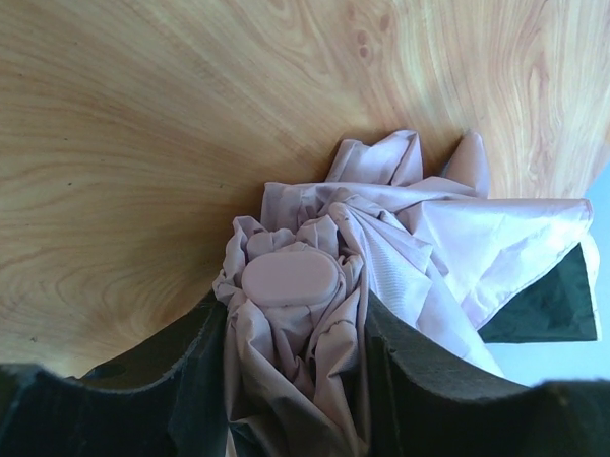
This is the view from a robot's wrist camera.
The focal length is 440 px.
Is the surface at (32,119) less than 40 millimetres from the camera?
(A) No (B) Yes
(A)
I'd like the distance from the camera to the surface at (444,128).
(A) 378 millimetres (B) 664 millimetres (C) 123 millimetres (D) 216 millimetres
(D)
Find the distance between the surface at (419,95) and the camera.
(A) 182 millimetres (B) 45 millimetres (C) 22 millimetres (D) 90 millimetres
(A)
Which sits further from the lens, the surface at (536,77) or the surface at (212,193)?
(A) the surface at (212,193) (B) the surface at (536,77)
(B)
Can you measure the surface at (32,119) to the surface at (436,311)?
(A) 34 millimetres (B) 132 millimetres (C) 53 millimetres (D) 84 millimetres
(B)
